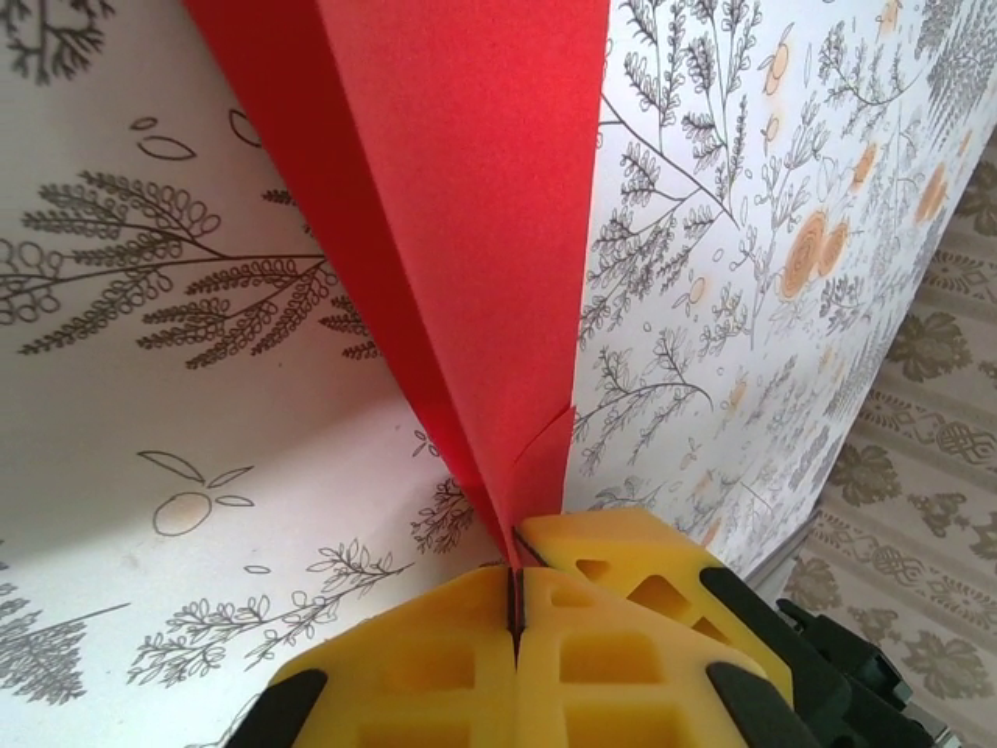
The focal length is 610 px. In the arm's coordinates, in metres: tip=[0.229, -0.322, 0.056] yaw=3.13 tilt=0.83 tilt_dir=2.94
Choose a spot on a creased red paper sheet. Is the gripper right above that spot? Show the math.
Creased red paper sheet: pixel (427, 128)
Where the gripper would land: (356, 473)
Offset right in the image ~ 0.019 m
Offset up in the image ~ 0.060 m
Image right, in the arm's axes = (cos(yaw), sin(yaw)) = (cos(3.13), sin(3.13)) = (-1.000, 0.012)
Image up, in the arm's axes = (-sin(yaw), cos(yaw)) = (-0.012, -1.000)
Move = offset right * image right + offset up * image up = 0.019 * (-1.000, 0.012) + 0.060 * (-0.012, -1.000) = (-0.020, -0.060) m
Goal = tip + move = (0.229, -0.322) + (-0.020, -0.060) = (0.209, -0.382) m
Length of the move = sqrt((-0.020)**2 + (-0.060)**2) = 0.063 m
Lined up (within 0.02 m)? 0.063 >= 0.02, so no
